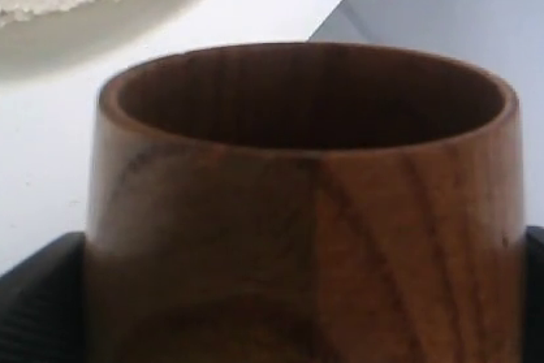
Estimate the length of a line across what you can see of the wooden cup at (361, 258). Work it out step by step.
Physical size: about 6.6 cm
Edge pixels: (87, 258), (522, 258)
Size in pixels = 522 - 87 = 435 px
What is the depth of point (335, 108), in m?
0.143
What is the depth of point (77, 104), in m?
0.317
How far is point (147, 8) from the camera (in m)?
0.181
